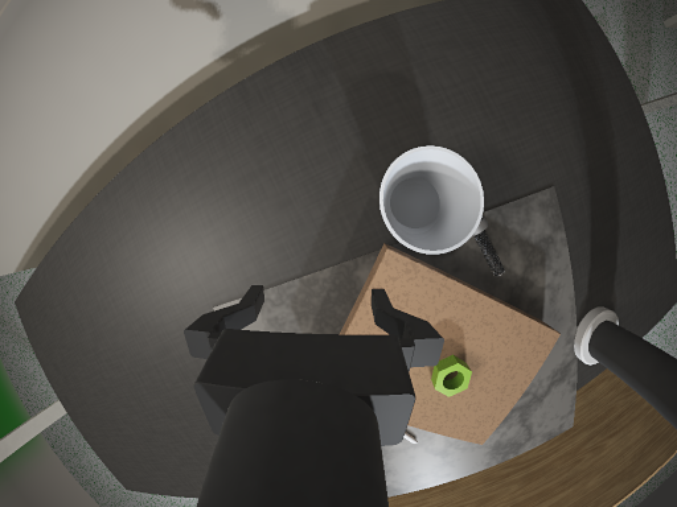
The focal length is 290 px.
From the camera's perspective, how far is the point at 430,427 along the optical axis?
0.308 m

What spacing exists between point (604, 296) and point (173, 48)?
0.711m

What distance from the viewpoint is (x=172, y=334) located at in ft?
1.233

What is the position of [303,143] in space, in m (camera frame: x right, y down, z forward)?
(-0.041, -0.129, 0.322)

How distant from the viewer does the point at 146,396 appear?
15.94 inches

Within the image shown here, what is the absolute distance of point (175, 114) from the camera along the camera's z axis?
1.398ft

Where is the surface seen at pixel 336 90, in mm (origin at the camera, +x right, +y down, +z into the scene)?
(-2, -194, 309)

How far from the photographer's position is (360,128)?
0.314m

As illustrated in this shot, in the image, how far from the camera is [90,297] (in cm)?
38.8

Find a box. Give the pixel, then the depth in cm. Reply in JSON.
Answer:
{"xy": [468, 336], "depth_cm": 28.7}

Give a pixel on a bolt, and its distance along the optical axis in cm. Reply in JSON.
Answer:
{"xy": [488, 248], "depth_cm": 29.7}

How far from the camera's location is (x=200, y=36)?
11.06 inches

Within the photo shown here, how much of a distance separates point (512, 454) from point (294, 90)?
2.152ft

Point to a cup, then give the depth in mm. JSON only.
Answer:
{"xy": [431, 200], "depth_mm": 312}

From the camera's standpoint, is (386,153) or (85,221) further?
(85,221)

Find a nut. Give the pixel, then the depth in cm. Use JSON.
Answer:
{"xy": [456, 380], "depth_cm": 28.7}

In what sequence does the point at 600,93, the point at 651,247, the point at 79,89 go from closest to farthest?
1. the point at 79,89
2. the point at 600,93
3. the point at 651,247

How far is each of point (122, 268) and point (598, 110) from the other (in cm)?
77.0

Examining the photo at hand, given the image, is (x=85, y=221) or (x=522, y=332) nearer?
(x=522, y=332)

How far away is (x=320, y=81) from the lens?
1.013 ft

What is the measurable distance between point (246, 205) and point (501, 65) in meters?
0.379
